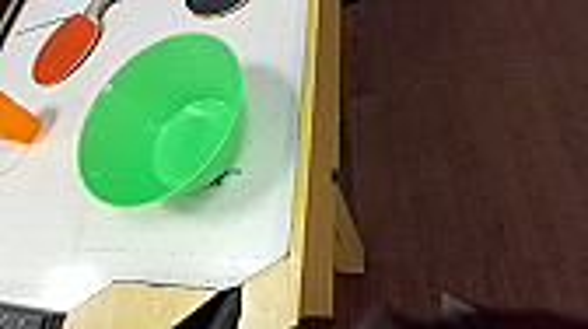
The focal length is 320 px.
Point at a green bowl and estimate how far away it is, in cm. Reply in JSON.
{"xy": [162, 117], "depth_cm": 41.7}
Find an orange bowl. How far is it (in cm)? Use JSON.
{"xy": [15, 117], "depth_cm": 49.5}
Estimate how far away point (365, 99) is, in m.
1.222
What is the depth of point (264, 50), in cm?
40.9
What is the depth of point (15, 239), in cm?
43.4
